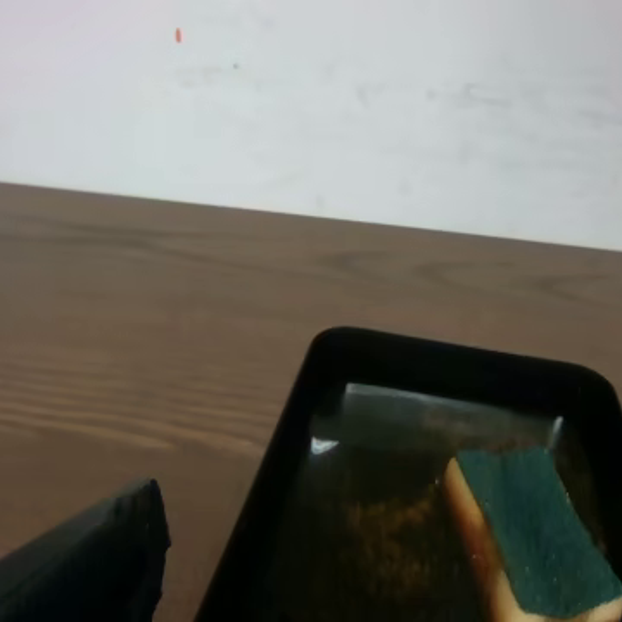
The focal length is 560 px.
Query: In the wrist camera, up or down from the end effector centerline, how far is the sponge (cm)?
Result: Shift 13.3 centimeters down to line up.
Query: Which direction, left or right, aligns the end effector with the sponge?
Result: Looks like right.
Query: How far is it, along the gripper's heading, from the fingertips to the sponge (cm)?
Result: Around 9.3 centimeters to go.
